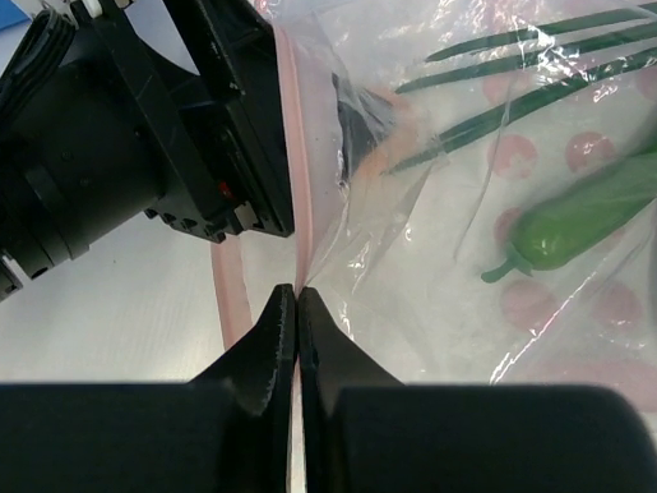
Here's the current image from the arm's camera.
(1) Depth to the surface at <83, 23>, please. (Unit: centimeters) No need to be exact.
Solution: 14 centimeters
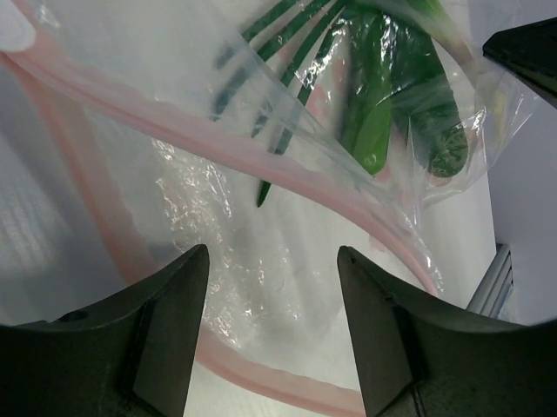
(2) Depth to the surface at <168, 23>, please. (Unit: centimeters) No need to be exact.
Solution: 15 centimeters
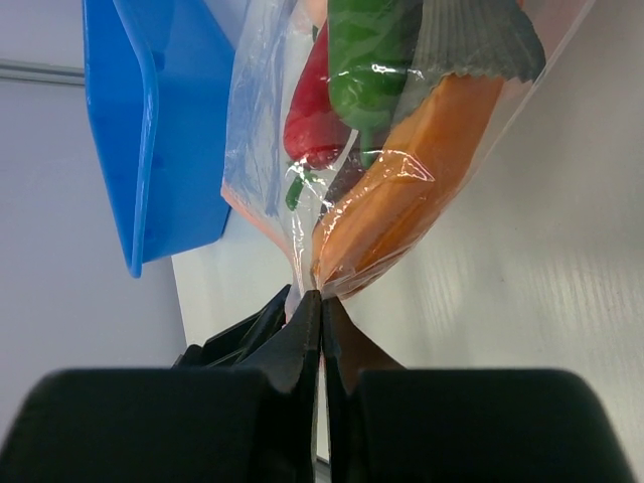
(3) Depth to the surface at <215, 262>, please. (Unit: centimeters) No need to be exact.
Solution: 61 centimeters
